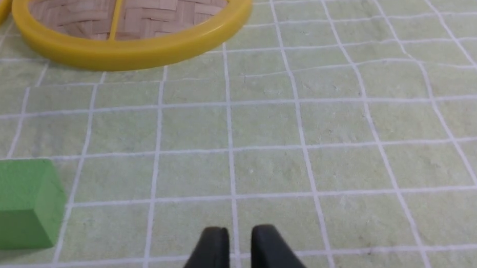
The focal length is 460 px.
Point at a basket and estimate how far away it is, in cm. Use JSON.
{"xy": [130, 8], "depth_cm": 39.1}
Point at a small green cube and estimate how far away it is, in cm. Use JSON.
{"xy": [17, 205], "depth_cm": 23.0}
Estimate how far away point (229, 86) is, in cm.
34.1
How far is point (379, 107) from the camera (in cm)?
32.4
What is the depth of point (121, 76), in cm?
36.8
